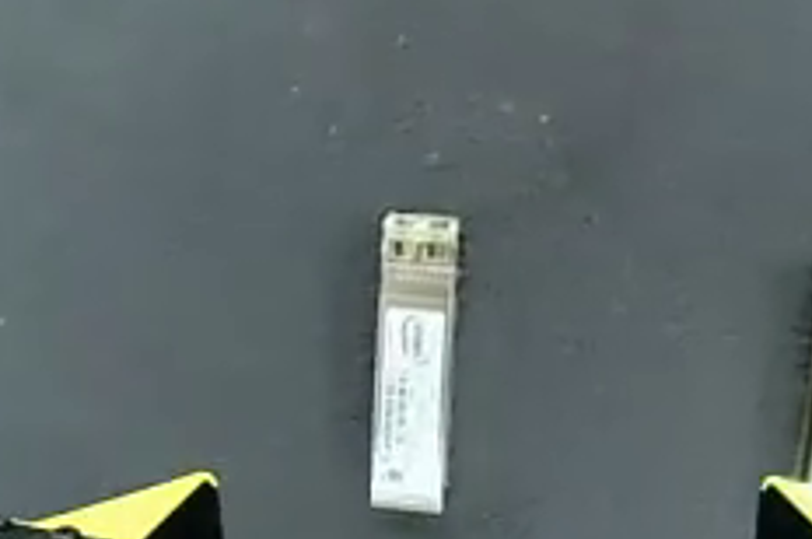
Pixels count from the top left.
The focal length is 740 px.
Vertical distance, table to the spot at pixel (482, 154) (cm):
0
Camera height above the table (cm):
14
